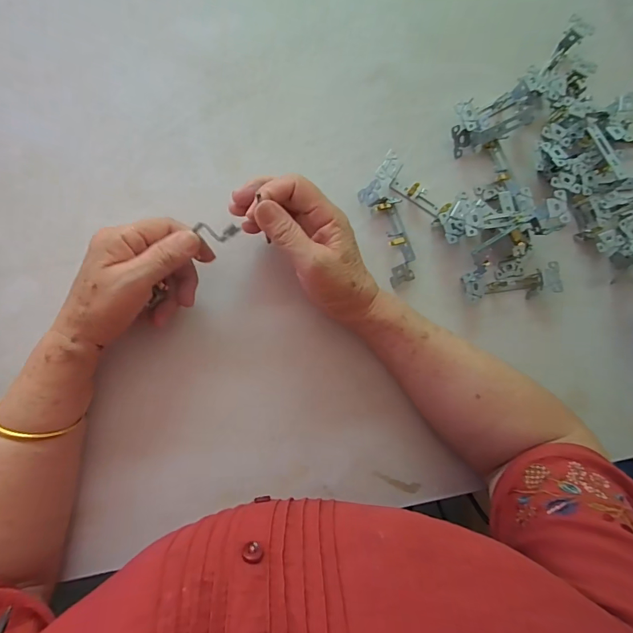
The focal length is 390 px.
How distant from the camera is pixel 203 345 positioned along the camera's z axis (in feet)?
1.198

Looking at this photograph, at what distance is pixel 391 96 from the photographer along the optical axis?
422mm

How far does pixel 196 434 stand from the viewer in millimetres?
365

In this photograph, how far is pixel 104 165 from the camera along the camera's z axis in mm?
384

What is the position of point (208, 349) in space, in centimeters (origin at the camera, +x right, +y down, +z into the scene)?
(-10.1, 3.0, 36.7)

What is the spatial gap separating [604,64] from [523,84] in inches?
4.89

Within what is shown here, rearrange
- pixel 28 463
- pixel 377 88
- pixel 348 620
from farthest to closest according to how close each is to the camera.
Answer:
1. pixel 377 88
2. pixel 28 463
3. pixel 348 620

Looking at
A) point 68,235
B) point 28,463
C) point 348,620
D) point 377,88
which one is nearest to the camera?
point 348,620

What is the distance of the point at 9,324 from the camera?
1.173 ft

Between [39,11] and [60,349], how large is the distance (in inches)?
13.79

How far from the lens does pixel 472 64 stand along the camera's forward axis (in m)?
0.426

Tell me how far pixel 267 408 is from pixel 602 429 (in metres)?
0.365

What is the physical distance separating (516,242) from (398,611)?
34.2cm

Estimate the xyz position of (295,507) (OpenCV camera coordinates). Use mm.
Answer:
(-15, 135, 279)

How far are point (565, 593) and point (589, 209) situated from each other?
0.392 meters

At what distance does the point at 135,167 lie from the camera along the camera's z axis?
0.388 metres

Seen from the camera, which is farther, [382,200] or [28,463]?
[382,200]

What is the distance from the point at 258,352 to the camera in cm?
37.9

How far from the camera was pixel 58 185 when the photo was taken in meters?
0.375

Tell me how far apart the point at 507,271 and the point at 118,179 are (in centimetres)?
41.1

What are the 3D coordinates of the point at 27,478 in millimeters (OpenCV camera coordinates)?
(-222, 124, 303)

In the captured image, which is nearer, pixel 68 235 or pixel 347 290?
pixel 347 290

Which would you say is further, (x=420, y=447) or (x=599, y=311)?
(x=599, y=311)
